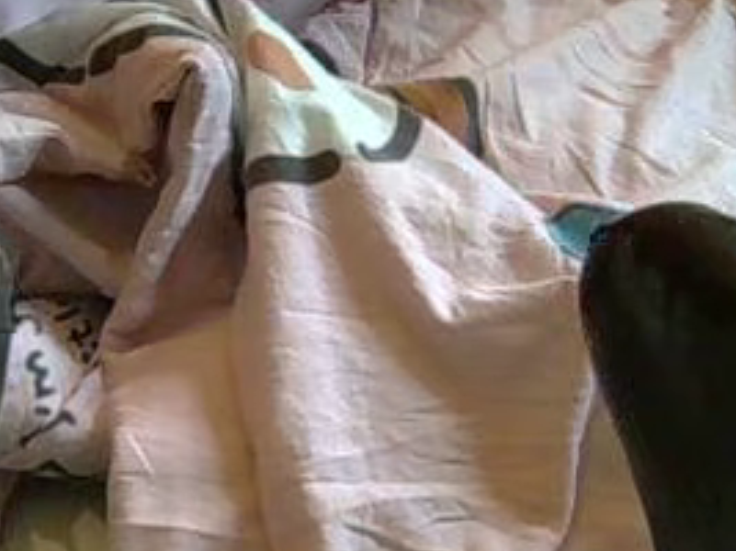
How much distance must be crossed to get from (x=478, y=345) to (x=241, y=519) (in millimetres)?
96

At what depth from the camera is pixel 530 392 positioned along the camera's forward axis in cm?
36.1

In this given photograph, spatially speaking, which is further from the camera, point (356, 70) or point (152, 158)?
point (356, 70)

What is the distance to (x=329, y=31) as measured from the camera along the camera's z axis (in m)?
0.566

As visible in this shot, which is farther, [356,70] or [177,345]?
[356,70]

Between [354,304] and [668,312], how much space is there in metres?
0.278

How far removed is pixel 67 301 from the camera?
0.364 metres

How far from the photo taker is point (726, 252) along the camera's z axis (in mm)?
85

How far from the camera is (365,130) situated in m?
0.395

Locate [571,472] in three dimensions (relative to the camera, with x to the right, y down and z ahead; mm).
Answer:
(65, 65, 357)

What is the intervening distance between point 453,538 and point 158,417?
0.101 m

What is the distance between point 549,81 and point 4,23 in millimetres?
257

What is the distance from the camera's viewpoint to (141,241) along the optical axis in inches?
14.16

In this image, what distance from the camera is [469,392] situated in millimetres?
362

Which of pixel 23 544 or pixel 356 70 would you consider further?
pixel 356 70

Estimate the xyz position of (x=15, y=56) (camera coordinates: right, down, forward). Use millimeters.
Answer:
(-125, -76, 381)

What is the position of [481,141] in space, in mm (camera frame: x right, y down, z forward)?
(48, -58, 498)

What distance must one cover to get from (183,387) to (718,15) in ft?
1.330

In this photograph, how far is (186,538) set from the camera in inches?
12.74

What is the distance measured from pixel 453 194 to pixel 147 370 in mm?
124

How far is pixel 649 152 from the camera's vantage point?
1.725 ft
